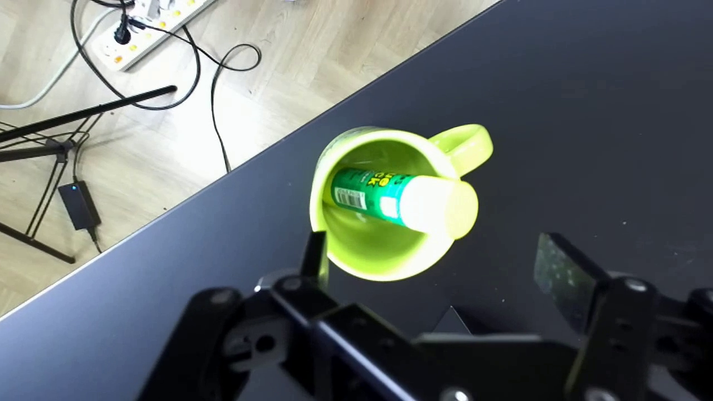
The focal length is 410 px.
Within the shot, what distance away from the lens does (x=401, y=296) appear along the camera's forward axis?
0.34 meters

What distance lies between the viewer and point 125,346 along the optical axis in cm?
33.4

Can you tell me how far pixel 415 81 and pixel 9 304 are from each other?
1310 mm

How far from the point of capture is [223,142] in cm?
104.1

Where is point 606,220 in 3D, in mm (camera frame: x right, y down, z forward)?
(209, 15, 345)

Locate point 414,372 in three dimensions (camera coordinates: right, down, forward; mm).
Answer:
(10, 31, 75)

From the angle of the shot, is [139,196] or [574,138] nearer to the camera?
[574,138]

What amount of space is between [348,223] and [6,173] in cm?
113.6

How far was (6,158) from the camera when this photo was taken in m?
0.78

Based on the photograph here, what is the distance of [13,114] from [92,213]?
290 mm

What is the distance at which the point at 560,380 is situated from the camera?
8.4cm

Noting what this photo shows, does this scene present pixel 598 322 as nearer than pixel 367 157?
Yes

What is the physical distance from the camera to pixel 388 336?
0.289 feet

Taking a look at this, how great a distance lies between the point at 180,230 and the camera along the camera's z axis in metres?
0.32

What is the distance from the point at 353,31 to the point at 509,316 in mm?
844

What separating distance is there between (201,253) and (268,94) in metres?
0.77

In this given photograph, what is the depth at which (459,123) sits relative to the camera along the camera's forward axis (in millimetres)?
315

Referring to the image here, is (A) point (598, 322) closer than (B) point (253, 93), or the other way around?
(A) point (598, 322)

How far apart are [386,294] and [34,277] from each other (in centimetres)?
116.2

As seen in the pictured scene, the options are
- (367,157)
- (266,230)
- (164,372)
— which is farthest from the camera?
(266,230)

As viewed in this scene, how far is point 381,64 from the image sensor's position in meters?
1.03

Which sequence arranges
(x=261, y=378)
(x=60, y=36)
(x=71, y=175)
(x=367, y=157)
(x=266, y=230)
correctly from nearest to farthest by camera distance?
(x=367, y=157) → (x=266, y=230) → (x=261, y=378) → (x=60, y=36) → (x=71, y=175)

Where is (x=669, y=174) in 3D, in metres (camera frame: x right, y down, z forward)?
(0.259, -0.024, 0.341)
